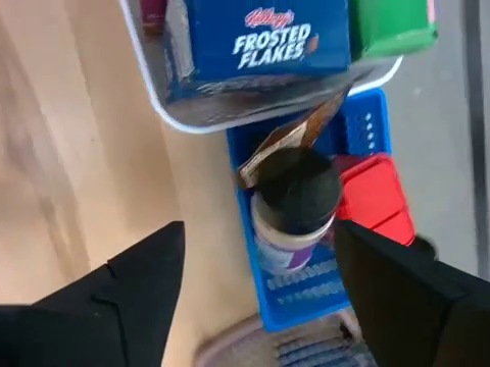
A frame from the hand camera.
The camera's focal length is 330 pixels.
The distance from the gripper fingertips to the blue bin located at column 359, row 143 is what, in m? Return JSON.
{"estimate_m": 0.173}
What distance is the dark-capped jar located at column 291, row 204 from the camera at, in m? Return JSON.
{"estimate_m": 0.158}
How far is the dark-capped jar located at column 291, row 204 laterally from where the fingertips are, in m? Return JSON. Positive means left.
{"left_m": -0.016}
